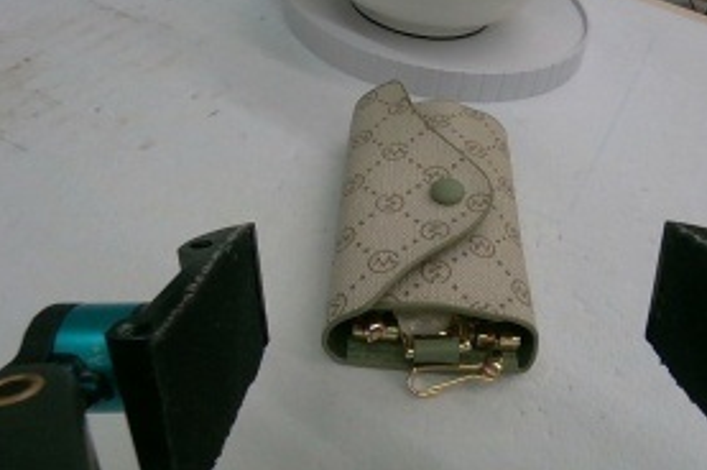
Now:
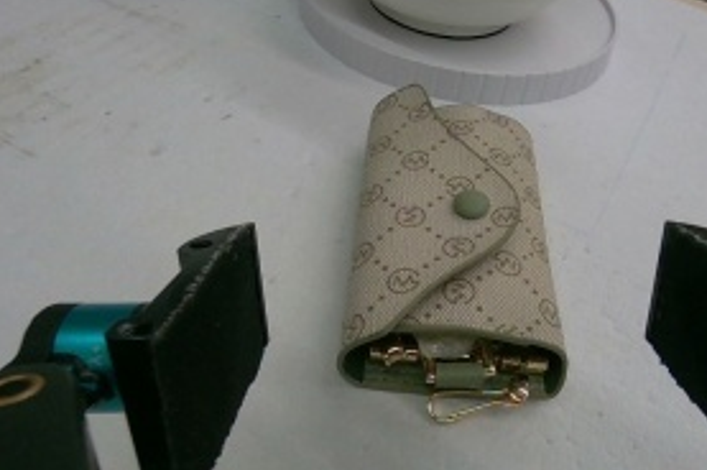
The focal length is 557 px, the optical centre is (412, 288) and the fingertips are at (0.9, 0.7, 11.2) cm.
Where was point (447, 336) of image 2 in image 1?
[425, 313]
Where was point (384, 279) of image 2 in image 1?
[365, 260]
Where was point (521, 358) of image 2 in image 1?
[496, 335]
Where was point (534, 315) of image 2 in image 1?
[506, 293]
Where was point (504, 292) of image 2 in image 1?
[478, 272]
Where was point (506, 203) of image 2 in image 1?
[480, 190]
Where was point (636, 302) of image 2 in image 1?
[606, 286]
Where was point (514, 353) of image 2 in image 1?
[488, 330]
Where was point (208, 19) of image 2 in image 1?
[194, 19]
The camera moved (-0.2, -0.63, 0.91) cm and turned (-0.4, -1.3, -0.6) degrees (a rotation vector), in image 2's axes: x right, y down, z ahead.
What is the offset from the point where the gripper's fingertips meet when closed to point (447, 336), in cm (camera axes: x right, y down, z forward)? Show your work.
Match in image 1: (425, 313)
Lens distortion: small
With the camera's turn undone = (425, 313) rotated by (0.4, 1.3, 0.6) degrees = (437, 309)
Disparity in y = 309 - 336 = -27 px
Pixels from centre = 309 - 288 = 21 px
Depth = (focal length * move down - pixels from centre * move ahead) / disparity = (557 * (-0.63) - 21 * 0.91) / (-27) = (-350.91 - 19.11) / (-27) = -370.02 / (-27) = 13.7 cm
Right of the camera = (x - centre x) * depth / focal length = (447 - 412) * 13.7 / 557 = 0.9 cm
Down from the camera = (y - centre y) * depth / focal length = (336 - 288) * 13.7 / 557 = 1.2 cm
Offset = (right, down, depth) - fingertips = (0.9, 1.2, 13.7) - (0.9, 0.7, 11.2) = (0.0, 0.5, 2.5) cm
Between the fingers? no
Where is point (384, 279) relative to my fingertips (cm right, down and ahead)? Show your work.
Match in image 1: (365, 260)
Lens distortion: small
With the camera's turn undone = (365, 260) rotated by (0.4, 1.3, 0.6) degrees = (378, 256)
Disparity in y = 256 - 279 = -23 px
Pixels from centre = 256 - 288 = -32 px
Depth = (focal length * move down - pixels from centre * move ahead) / disparity = (557 * (-0.63) - (-32) * 0.91) / (-23) = (-350.91 - (-29.12)) / (-23) = -321.79 / (-23) = 14.0 cm
Right of the camera = (x - centre x) * depth / focal length = (384 - 412) * 14.0 / 557 = -0.7 cm
Down from the camera = (y - centre y) * depth / focal length = (279 - 288) * 14.0 / 557 = -0.2 cm
Offset = (right, down, depth) - fingertips = (-0.7, -0.2, 14.0) - (0.9, 0.7, 11.2) = (-1.6, -0.9, 2.8) cm
Between the fingers? no
